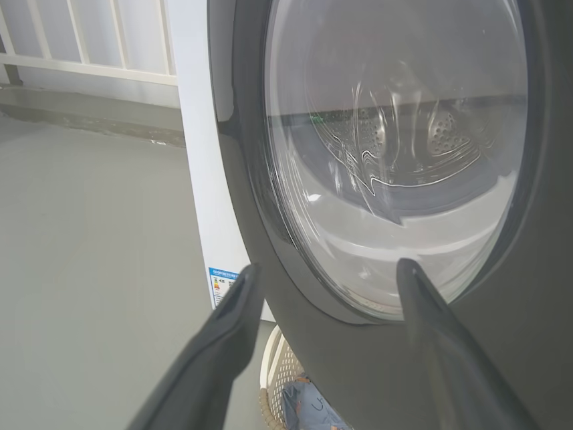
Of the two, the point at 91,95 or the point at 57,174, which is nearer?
the point at 57,174

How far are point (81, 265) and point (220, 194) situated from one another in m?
0.476

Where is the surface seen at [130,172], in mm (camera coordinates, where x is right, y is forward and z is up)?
(-522, 1204, 145)

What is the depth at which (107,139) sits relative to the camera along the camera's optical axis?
1.450m

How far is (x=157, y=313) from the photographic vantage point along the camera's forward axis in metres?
0.690

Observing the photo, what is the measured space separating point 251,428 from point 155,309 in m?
0.310

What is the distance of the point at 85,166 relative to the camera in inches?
48.30

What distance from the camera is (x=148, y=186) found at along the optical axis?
111.6cm

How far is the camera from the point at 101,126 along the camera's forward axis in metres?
1.467

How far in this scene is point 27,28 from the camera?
4.712 ft

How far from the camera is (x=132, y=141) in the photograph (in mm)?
1437

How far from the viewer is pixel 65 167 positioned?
1.220 meters

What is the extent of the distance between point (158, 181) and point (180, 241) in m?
0.355

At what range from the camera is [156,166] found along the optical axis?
4.076 feet

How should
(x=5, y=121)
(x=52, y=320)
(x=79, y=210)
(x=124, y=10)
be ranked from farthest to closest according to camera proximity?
(x=5, y=121) > (x=124, y=10) > (x=79, y=210) > (x=52, y=320)

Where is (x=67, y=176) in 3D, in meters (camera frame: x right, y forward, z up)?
(-0.694, 1.162, 0.125)

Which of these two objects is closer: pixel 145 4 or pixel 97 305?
pixel 97 305

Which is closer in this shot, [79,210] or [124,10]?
[79,210]

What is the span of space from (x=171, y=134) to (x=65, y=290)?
82.5cm

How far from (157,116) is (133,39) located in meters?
0.294

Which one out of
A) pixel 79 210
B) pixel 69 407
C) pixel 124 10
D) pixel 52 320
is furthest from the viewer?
pixel 124 10

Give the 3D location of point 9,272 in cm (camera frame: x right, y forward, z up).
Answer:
(-58.7, 78.5, -12.3)

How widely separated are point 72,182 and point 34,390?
0.725 meters
